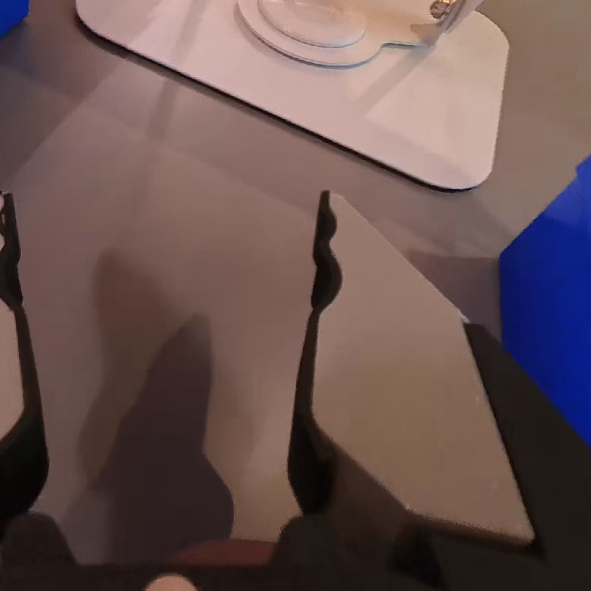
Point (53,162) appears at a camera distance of 19.8 cm.
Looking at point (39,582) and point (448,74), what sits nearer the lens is point (39,582).
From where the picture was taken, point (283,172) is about 23.9 cm away.
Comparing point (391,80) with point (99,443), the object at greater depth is point (391,80).
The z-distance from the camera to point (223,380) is 18.4 cm.
